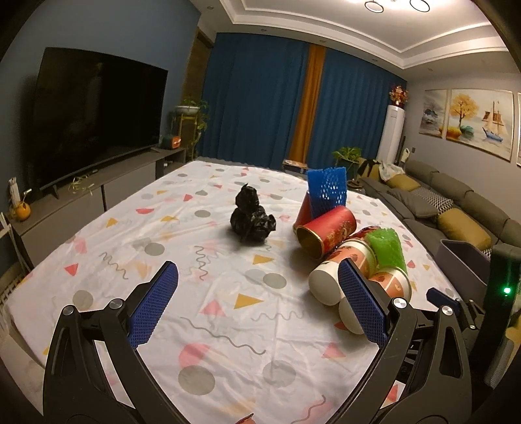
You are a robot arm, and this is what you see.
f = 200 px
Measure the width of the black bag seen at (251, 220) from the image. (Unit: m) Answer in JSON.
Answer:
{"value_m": 0.066}
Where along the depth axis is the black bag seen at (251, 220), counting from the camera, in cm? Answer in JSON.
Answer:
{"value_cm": 30.6}
